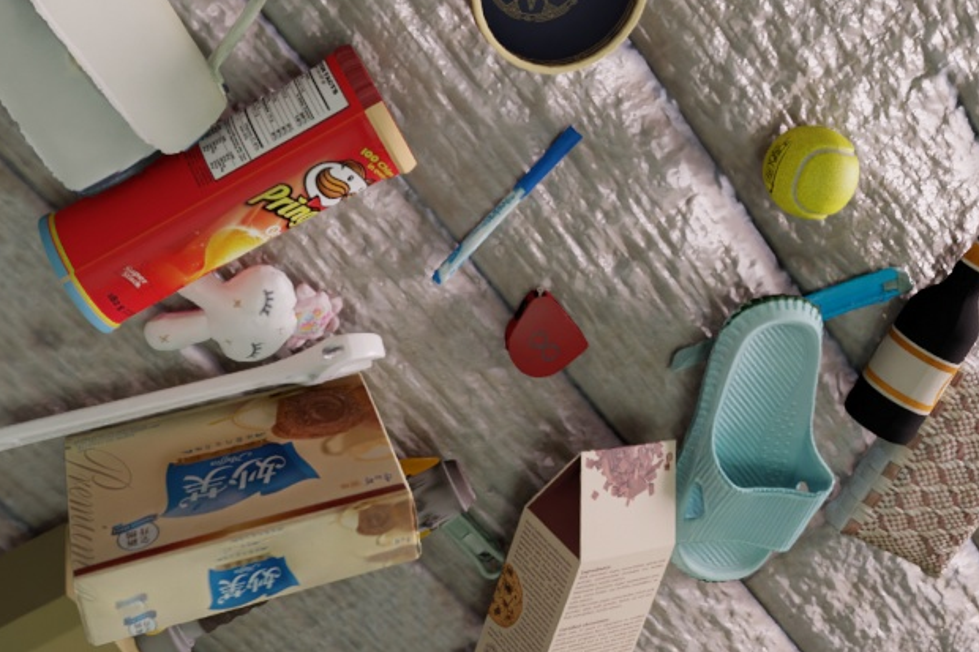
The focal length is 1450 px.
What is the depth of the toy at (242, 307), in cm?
94.4
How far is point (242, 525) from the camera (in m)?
0.90
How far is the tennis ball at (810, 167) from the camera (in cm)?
101.3
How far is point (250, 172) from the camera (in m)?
0.84
